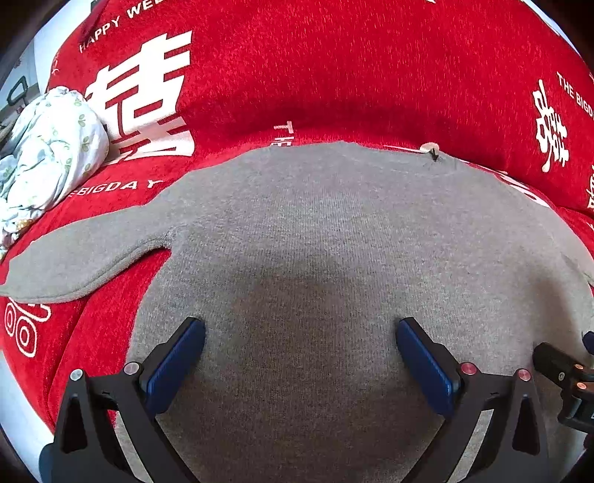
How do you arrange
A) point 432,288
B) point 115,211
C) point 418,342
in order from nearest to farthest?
point 418,342, point 432,288, point 115,211

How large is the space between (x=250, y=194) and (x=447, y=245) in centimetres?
16.3

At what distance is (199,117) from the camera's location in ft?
1.041

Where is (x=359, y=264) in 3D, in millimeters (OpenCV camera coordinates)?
(36, 6, 132)

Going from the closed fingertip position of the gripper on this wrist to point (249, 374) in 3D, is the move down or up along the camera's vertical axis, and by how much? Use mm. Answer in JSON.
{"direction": "down", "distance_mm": 20}

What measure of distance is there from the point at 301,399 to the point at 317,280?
6.3cm

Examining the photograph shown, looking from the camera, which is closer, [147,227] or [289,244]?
[289,244]

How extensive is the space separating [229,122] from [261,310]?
1.116ft

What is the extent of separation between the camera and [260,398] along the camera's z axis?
8.5 cm

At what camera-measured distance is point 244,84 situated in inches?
10.57

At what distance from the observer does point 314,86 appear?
263 millimetres

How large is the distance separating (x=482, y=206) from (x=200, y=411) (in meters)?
0.283

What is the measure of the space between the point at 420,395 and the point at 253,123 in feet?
1.297

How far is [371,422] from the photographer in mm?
75

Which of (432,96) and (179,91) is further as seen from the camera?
(179,91)

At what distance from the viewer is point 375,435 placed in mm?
71

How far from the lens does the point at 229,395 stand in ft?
0.281

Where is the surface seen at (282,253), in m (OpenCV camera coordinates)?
(-0.010, 0.000, 0.138)

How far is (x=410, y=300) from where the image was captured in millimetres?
114

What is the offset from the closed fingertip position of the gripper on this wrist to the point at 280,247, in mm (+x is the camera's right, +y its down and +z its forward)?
(-12, -39, 11)

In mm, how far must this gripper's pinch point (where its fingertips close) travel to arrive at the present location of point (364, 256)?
52

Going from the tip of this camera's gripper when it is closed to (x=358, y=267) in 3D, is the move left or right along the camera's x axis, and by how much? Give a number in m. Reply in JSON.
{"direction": "right", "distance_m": 0.035}

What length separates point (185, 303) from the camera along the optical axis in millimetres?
112

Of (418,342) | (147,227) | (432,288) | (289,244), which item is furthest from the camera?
(147,227)

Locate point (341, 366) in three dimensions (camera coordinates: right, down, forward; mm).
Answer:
(19, 51, 94)

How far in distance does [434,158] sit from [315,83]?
19.9 cm

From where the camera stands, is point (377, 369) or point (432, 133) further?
point (432, 133)
